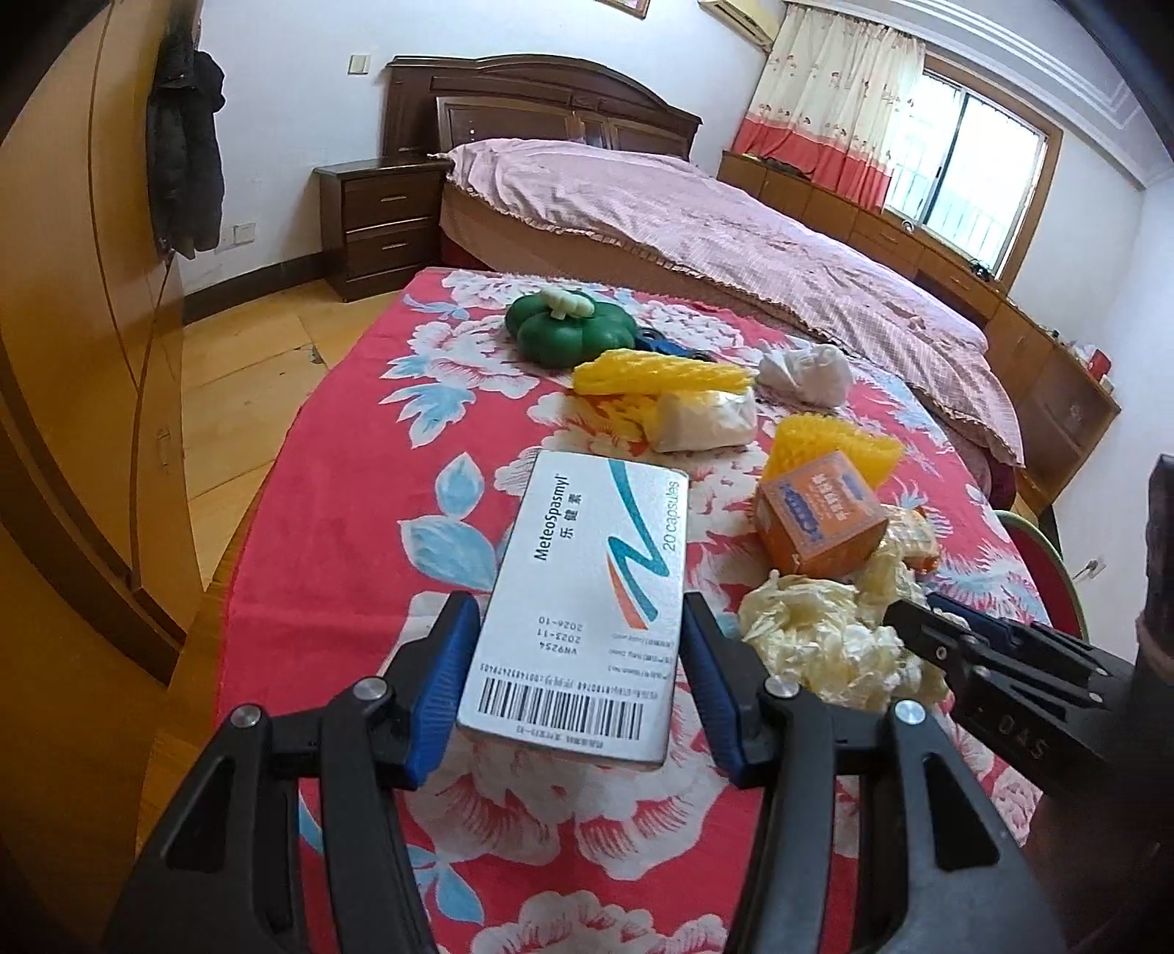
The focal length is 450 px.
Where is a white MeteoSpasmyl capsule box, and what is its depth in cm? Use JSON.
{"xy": [572, 667], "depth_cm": 9.7}
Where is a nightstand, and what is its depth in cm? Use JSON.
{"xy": [381, 207], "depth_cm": 126.0}
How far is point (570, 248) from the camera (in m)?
1.098
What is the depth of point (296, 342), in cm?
120.5
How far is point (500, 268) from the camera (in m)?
1.337
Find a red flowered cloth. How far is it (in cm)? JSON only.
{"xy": [389, 505], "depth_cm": 19.3}
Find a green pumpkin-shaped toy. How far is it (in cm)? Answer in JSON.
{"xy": [560, 329], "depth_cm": 28.2}
